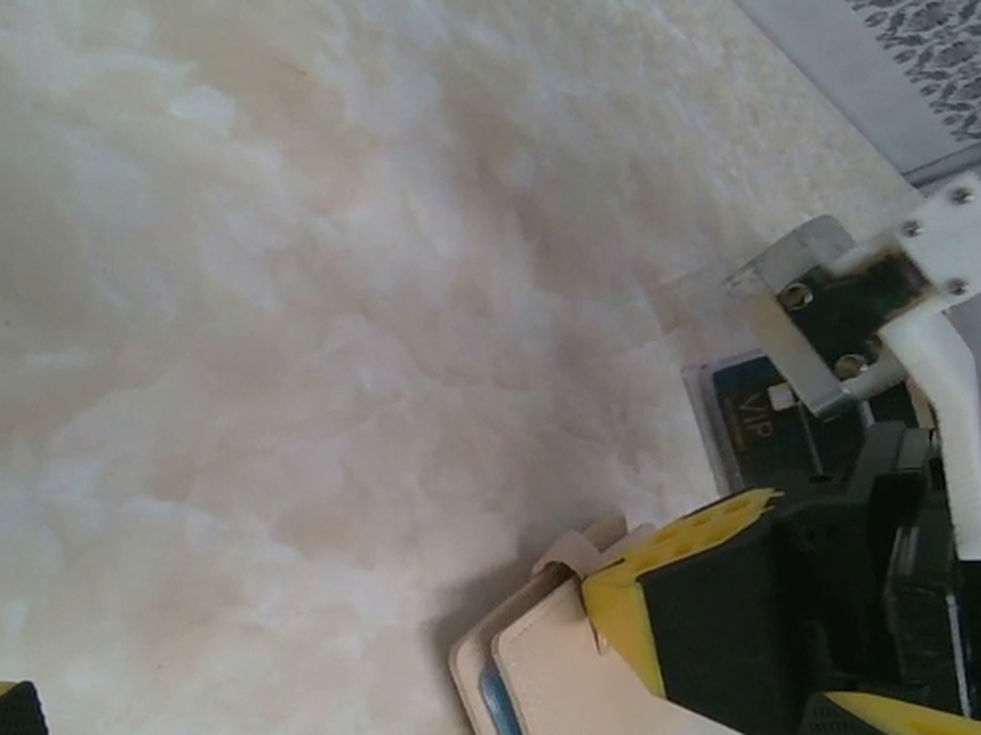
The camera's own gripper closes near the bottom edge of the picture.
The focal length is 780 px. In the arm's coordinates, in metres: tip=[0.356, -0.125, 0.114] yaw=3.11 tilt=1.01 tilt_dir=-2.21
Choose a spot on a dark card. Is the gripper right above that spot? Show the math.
Dark card: at (760, 411)
Where the gripper would land: (101, 711)
Offset right in the image: about 0.263 m
Offset up in the image: about 0.126 m
Image right, in the arm's axes = (cos(yaw), sin(yaw)) = (cos(3.11), sin(3.11)) = (-1.000, 0.032)
Image up, in the arm's axes = (-sin(yaw), cos(yaw)) = (-0.032, -1.000)
Move = offset right * image right + offset up * image up = 0.263 * (-1.000, 0.032) + 0.126 * (-0.032, -1.000) = (-0.267, -0.118) m
Goal = tip + move = (0.356, -0.125) + (-0.267, -0.118) = (0.089, -0.243) m
Distance to move = sqrt((-0.267)^2 + (-0.118)^2) = 0.292 m
Lined up (within 0.02 m)? 0.292 >= 0.02, so no
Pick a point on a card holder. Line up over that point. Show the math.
Card holder: at (567, 722)
Where the gripper would land: (101, 711)
Offset right in the image: about 0.128 m
Offset up in the image: about -0.003 m
Image right, in the arm's axes = (cos(yaw), sin(yaw)) = (cos(3.11), sin(3.11)) = (-1.000, 0.032)
Image up, in the arm's axes = (-sin(yaw), cos(yaw)) = (-0.032, -1.000)
Move = offset right * image right + offset up * image up = 0.128 * (-1.000, 0.032) + (-0.003) * (-0.032, -1.000) = (-0.128, 0.007) m
Goal = tip + move = (0.356, -0.125) + (-0.128, 0.007) = (0.228, -0.118) m
Distance to move = sqrt((-0.128)^2 + 0.007^2) = 0.128 m
Lined up already (within 0.02 m)? 0.128 >= 0.02, so no
